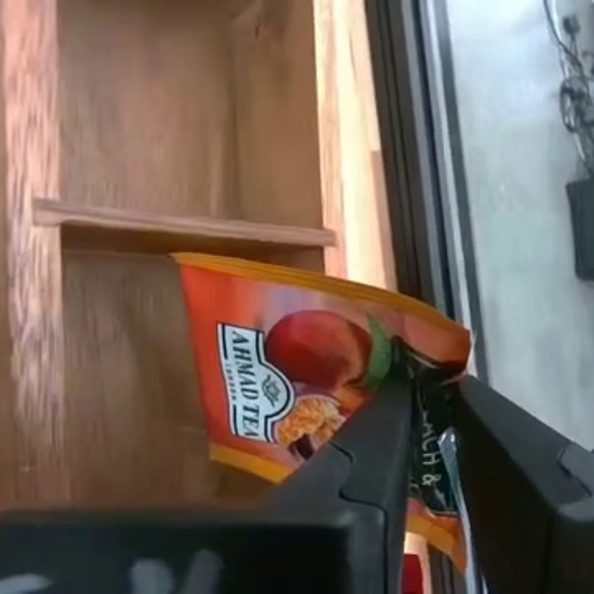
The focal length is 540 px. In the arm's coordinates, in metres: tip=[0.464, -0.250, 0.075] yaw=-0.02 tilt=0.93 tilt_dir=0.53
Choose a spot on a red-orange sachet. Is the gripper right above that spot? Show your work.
Red-orange sachet: at (282, 378)
Where the gripper would land: (207, 370)
Gap right in the image ≈ -0.021 m, ignoring height (the point only appears right of the landing spot because of the viewpoint)
Gap up in the image ≈ 0.003 m
Image right, in the arm's axes = (cos(yaw), sin(yaw)) = (cos(-0.02), sin(-0.02)) = (1.000, -0.020)
Image up, in the arm's axes = (-sin(yaw), cos(yaw)) = (0.020, 1.000)
Move = gap right × image right + gap up × image up = -0.021 × (1.000, -0.020) + 0.003 × (0.020, 1.000) = (-0.021, 0.003) m
Goal = tip + move = (0.464, -0.250) + (-0.021, 0.003) = (0.443, -0.247) m
Length of the move = √((-0.021)² + 0.003²) = 0.021 m
Lined up (within 0.02 m)? 0.021 ≥ 0.02, so no
